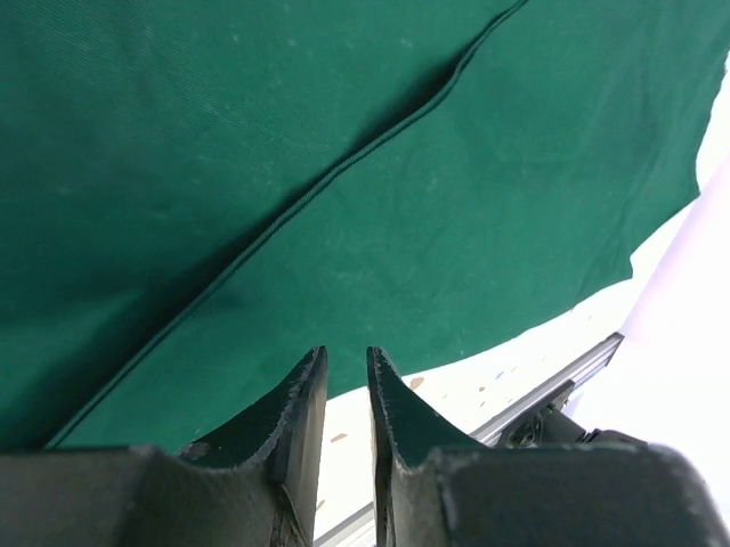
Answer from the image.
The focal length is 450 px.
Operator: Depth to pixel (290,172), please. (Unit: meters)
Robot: 0.163
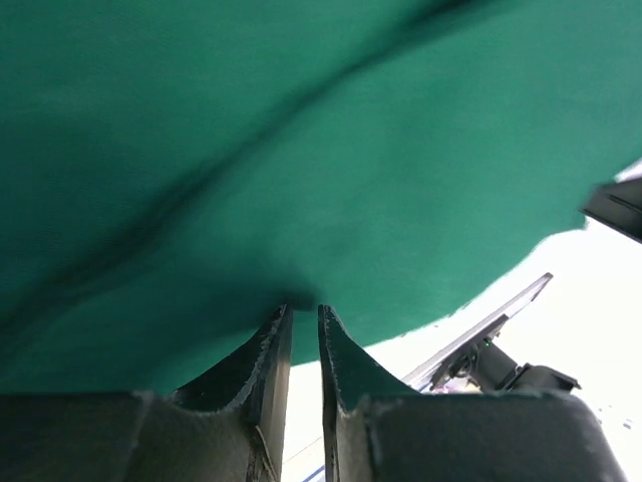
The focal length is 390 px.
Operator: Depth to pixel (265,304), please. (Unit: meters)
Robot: 0.143
